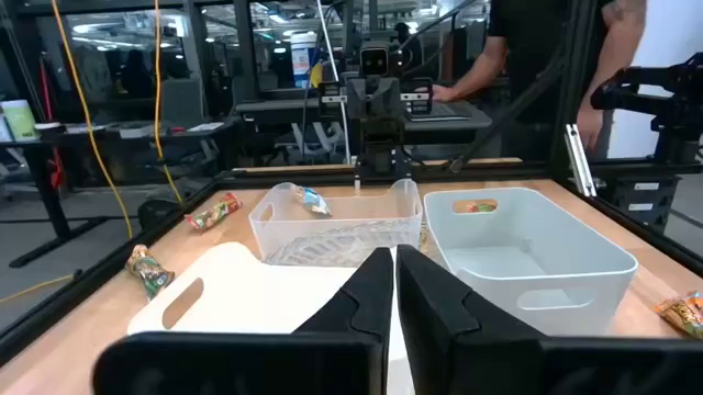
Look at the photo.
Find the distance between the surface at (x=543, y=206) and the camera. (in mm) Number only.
452
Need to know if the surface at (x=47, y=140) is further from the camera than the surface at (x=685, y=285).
yes
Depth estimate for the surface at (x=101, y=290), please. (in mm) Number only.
437
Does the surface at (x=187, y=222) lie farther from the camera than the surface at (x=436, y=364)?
yes
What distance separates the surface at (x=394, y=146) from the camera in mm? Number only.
739
